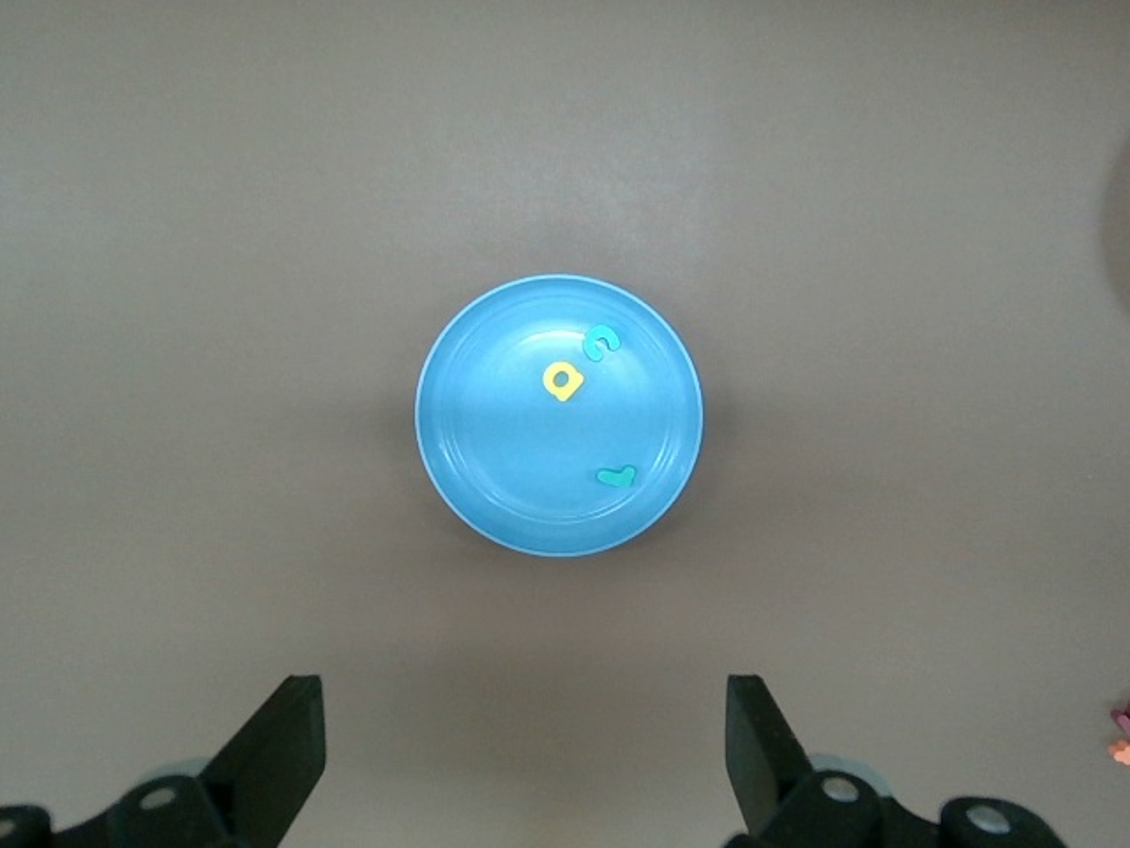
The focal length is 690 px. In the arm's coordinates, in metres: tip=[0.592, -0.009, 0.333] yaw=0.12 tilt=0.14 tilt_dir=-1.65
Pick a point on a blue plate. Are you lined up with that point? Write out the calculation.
Blue plate: pixel (558, 396)
Spot straight below the gripper: (568, 413)
Gap right in the picture ≈ -0.007 m
Gap up in the picture ≈ 0.013 m
Picture right, in the arm's axes = (cos(yaw), sin(yaw)) = (cos(0.12), sin(0.12)) = (0.993, 0.120)
Picture up, in the arm's axes = (-sin(yaw), cos(yaw)) = (-0.120, 0.993)
Move = gap right * picture right + gap up * picture up = -0.007 * (0.993, 0.120) + 0.013 * (-0.120, 0.993) = (-0.009, 0.012) m
Goal = tip + move = (0.592, -0.009) + (-0.009, 0.012) = (0.583, 0.003) m
Distance to move = sqrt((-0.009)^2 + 0.012^2) = 0.015 m
Lined up (within 0.02 m)? 0.015 < 0.02, so yes
